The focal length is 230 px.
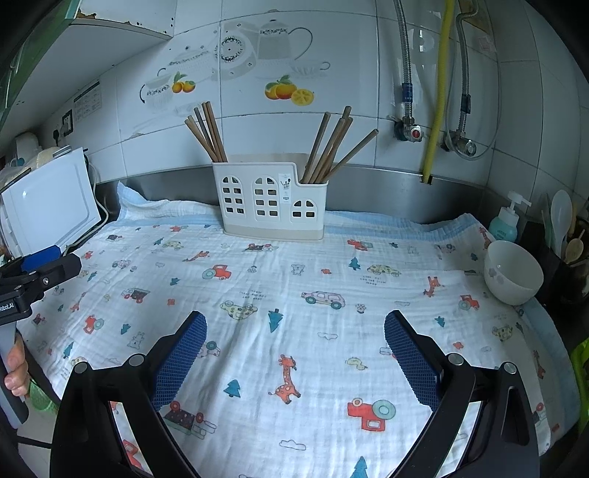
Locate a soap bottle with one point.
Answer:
(506,221)

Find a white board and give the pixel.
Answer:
(52, 202)

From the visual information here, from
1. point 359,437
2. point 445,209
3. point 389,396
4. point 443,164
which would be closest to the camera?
point 359,437

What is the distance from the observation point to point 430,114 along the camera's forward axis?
35.7 cm

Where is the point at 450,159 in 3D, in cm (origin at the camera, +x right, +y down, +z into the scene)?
(36.1, -20.9, 40.1)

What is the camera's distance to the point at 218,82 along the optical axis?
369 mm

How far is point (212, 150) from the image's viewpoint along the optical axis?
0.34 meters

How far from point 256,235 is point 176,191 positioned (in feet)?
0.88

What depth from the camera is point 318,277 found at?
0.32 metres

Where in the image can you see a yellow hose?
(438, 92)

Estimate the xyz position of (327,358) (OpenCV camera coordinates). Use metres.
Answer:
(0.035, 0.113, 0.216)

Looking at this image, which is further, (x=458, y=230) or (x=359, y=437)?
(x=458, y=230)

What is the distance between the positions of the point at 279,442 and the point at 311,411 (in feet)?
0.14

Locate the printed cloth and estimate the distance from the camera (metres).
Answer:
[295,287], 0.307 metres

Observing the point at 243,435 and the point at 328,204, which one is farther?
the point at 328,204

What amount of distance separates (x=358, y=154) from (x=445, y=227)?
0.24m

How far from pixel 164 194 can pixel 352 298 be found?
1.678ft

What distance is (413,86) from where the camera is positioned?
328 mm

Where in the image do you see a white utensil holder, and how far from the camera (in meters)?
[272, 200], 0.367 meters

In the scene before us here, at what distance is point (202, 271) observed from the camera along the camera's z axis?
0.33 m

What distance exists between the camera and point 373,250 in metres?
0.38

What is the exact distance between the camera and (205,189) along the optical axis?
0.49 m

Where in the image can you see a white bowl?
(514, 272)
